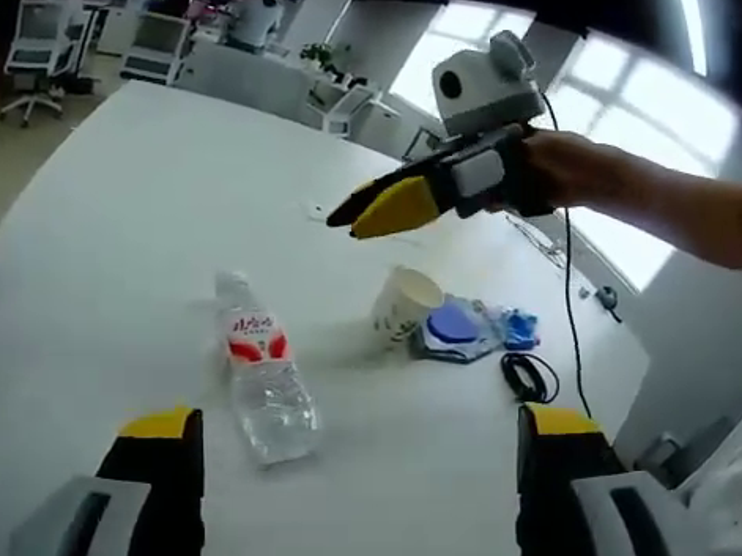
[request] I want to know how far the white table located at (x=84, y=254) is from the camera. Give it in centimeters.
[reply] 25.4 centimeters
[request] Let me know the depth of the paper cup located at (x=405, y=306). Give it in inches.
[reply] 13.8 inches
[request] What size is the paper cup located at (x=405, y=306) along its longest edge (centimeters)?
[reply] 9.0 centimeters
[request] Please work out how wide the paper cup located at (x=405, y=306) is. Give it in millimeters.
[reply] 58 millimeters
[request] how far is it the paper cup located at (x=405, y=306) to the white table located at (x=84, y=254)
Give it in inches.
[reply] 13.8 inches
